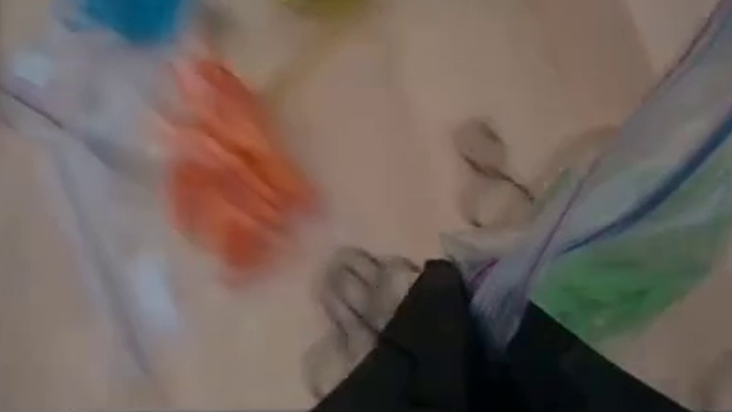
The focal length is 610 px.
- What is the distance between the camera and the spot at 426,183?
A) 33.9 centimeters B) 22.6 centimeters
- A
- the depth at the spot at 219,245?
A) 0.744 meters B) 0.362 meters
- B
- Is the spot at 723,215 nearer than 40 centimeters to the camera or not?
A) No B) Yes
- B
